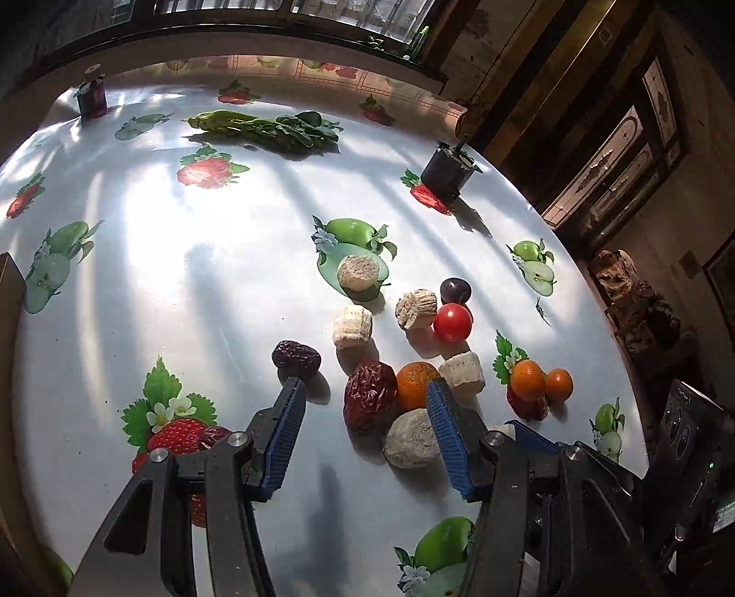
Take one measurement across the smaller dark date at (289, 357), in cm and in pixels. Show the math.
Real span ≈ 2.6 cm
Edges: (272, 351), (318, 368)
Apparent span = √((318 - 272)² + (368 - 351)²) = 49 px
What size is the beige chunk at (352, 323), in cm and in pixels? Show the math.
Real span ≈ 2.4 cm
Edges: (352, 305), (352, 346)
Apparent span = 346 - 305 = 41 px
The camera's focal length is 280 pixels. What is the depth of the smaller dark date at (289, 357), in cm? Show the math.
Depth = focal length × real span / apparent span = 280 × 2.6 / 49 = 14.9 cm
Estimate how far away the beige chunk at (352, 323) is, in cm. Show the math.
Depth = focal length × real span / apparent span = 280 × 2.4 / 41 = 16.4 cm
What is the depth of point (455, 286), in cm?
22.0
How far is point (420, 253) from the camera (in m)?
0.26
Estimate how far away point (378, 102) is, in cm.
44.4
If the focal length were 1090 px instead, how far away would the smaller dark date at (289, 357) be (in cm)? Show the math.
Depth = focal length × real span / apparent span = 1090 × 2.6 / 49 = 57.8 cm
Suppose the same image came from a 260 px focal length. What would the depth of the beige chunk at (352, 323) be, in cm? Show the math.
Depth = focal length × real span / apparent span = 260 × 2.4 / 41 = 15.2 cm
